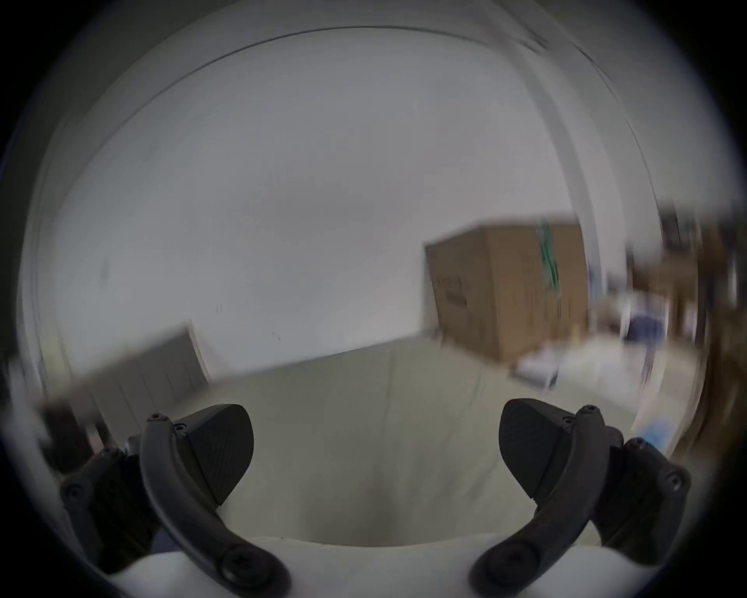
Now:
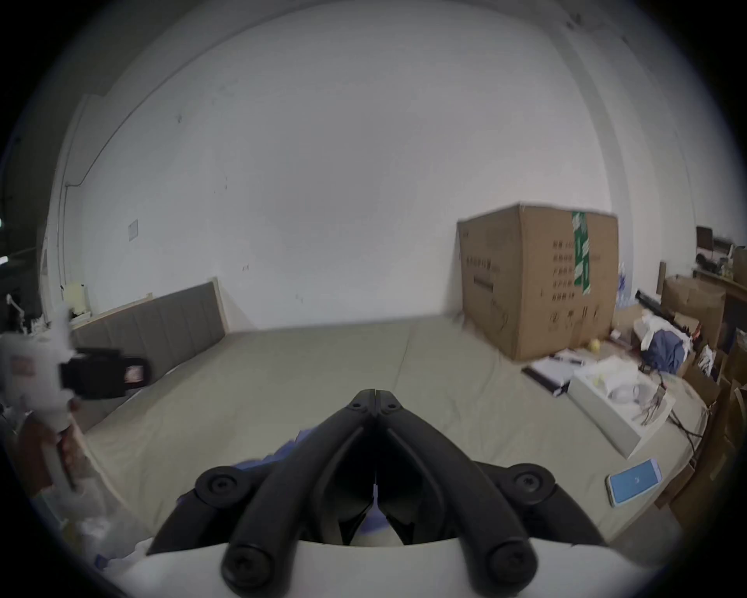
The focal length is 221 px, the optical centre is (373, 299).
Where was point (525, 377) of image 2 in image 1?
[512, 380]
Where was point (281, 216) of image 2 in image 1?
[251, 255]
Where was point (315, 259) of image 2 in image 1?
[288, 296]
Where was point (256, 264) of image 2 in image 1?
[230, 306]
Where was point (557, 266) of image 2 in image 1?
[526, 274]
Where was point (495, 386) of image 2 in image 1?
[485, 394]
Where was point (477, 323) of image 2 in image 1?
[456, 338]
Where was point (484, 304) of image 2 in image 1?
[460, 319]
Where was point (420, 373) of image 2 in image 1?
[410, 395]
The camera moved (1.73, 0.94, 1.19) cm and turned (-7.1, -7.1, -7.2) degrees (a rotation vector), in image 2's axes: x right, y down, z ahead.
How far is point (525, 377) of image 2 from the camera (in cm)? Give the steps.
In image 1: (512, 380)
Lens distortion: too large to triangulate
Depth ≈ 53.2 cm
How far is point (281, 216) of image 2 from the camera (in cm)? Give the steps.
In image 1: (251, 255)
Lens distortion: too large to triangulate
Depth ≈ 113.3 cm
